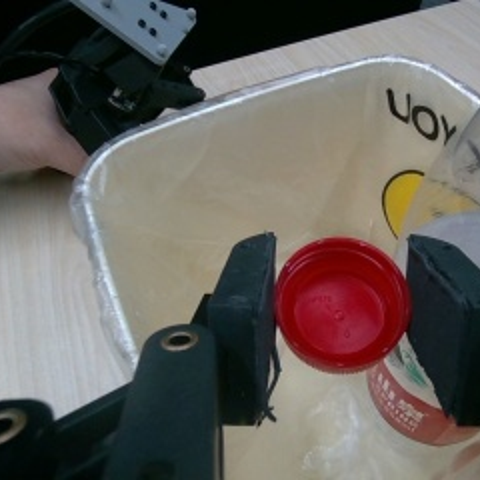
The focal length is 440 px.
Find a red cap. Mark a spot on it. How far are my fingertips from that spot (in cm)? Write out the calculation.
Where the fingertips would meet: pixel (337, 265), depth: about 11.2 cm
Red cap: pixel (343, 293), depth: about 9.8 cm
Ahead = object depth - fingertip depth = 9.8 - 11.2 = -1.4 cm
Right of the fingertips: about 0.0 cm
Down from the fingertips: about 0.5 cm
Total distance = sqrt(ahead^2 + right^2 + down^2) = sqrt((-1.4)^2 + 0.0^2 + 0.5^2) = 1.5 cm
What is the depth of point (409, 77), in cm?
20.1
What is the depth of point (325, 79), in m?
0.19
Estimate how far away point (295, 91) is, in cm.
18.9
